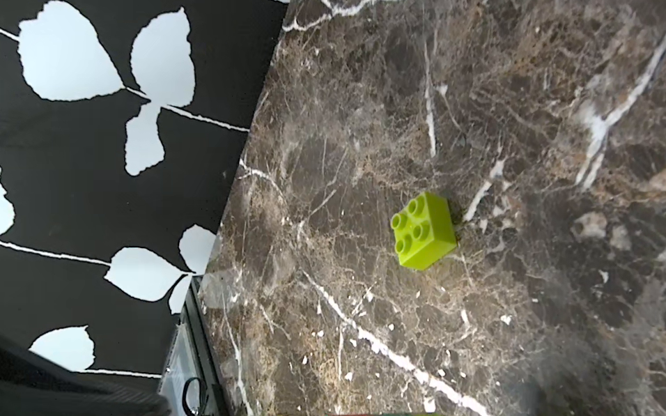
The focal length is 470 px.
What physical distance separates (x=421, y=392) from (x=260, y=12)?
0.519 metres

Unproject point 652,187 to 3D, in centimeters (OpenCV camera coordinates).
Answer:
(13.0, -0.8, 17.6)

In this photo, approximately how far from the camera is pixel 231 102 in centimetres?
66.6

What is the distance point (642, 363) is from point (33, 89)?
0.645 meters

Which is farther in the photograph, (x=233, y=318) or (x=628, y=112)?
(x=233, y=318)

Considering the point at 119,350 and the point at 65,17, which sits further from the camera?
the point at 119,350

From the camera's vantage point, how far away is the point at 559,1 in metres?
0.242

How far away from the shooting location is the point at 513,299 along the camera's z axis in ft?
0.729

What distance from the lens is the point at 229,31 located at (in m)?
0.637

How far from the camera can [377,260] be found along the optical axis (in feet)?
1.090

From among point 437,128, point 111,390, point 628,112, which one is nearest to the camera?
point 111,390

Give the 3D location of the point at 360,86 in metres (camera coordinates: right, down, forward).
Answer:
(0.026, -0.092, 0.405)

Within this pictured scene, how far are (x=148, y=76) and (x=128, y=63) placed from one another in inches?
0.94

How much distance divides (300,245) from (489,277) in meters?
0.231

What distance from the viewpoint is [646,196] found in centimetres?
17.7

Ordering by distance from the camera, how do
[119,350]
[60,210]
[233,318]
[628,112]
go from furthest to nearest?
[119,350] > [60,210] > [233,318] > [628,112]

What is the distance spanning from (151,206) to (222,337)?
213 mm

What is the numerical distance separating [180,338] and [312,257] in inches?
15.23

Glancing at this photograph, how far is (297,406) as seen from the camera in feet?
1.263

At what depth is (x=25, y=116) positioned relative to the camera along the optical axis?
0.599 m

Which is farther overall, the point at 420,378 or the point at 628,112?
the point at 420,378

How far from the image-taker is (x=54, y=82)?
1.961 feet

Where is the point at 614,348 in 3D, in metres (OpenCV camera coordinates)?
(0.116, 0.053, 0.173)
